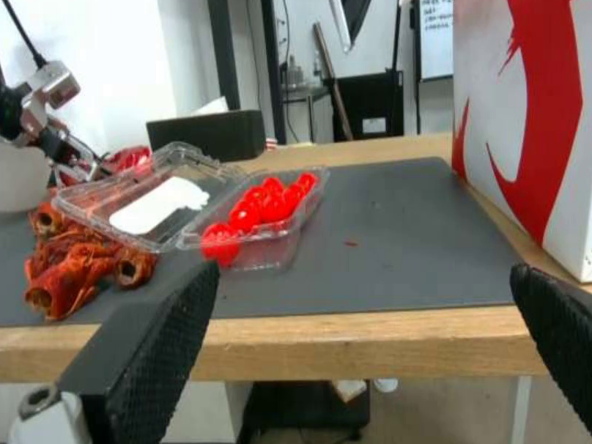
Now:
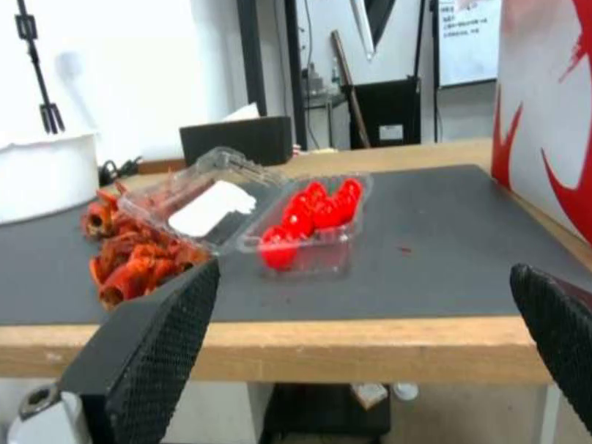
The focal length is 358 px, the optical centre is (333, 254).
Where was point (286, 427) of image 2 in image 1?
[265, 423]
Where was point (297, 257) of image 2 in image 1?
[239, 254]
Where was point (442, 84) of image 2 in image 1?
[423, 77]
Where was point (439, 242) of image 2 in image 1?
[386, 236]
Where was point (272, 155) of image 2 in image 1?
[240, 150]
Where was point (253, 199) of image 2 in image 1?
[206, 195]
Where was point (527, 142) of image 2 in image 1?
[475, 136]
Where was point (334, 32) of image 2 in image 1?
[316, 24]
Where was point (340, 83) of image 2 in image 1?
[322, 76]
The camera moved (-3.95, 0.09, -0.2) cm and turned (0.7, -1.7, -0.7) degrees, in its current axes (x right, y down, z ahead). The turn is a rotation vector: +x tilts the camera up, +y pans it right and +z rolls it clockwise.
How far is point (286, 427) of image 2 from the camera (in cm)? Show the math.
Match in image 1: (265, 423)
Lens distortion: small, but non-square pixels can throw off triangulation
Depth by eye ≈ 122.8 cm
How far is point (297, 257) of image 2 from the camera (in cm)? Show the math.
Match in image 1: (239, 254)
Lens distortion: small
Corrected for the turn = (239, 254) rotated by (-0.7, 1.7, 0.7) degrees = (250, 257)
Shift in x = 250 - 297 = -47 px
Pixels from centre = 250 - 333 = -83 px
Depth = (focal length × move right - pixels from centre × move ahead) / shift = (358 × (-3.95) - (-83) × (-0.2)) / (-47) = (-1414.1 - 16.6) / (-47) = -1430.7 / (-47) = 30.4 cm
